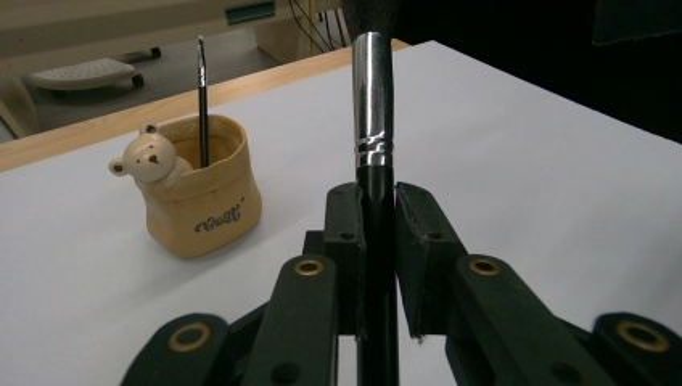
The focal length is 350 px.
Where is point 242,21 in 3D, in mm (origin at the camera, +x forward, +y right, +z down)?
(1417, -408, -698)

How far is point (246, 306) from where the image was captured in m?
0.234

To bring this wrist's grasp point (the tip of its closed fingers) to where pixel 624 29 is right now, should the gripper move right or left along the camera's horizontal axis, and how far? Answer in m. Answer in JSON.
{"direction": "right", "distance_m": 0.123}

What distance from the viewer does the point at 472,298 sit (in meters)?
0.062

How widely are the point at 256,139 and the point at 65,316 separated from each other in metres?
0.219

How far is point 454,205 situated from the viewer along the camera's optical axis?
0.305m

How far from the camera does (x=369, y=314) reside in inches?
3.32

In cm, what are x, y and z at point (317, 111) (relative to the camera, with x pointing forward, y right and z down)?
(41.4, -2.9, -9.6)

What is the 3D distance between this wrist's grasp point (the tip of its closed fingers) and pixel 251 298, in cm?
15.7

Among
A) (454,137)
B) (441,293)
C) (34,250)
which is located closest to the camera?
(441,293)

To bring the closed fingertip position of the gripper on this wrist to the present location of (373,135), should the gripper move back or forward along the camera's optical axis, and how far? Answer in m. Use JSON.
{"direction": "back", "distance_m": 0.022}

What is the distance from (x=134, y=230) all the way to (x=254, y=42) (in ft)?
6.905

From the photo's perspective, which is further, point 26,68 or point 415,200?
point 26,68

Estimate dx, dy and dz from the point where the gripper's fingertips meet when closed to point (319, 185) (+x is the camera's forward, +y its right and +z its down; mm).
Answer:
(206, -30, -14)

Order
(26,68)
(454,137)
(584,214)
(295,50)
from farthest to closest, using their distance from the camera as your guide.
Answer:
(295,50)
(26,68)
(454,137)
(584,214)

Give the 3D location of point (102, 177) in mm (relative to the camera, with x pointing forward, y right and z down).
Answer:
(324, -224, -14)

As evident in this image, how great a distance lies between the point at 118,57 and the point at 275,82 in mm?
1896

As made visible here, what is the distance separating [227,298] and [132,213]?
0.412ft

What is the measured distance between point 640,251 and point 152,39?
1.492m

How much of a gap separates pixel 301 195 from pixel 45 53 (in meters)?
1.299

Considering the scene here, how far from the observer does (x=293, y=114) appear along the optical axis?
407 mm

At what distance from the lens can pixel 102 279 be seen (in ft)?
0.811

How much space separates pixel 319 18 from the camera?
166.0 cm

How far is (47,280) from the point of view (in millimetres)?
245

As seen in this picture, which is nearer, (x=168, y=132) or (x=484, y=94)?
(x=168, y=132)

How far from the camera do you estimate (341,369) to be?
0.205 metres
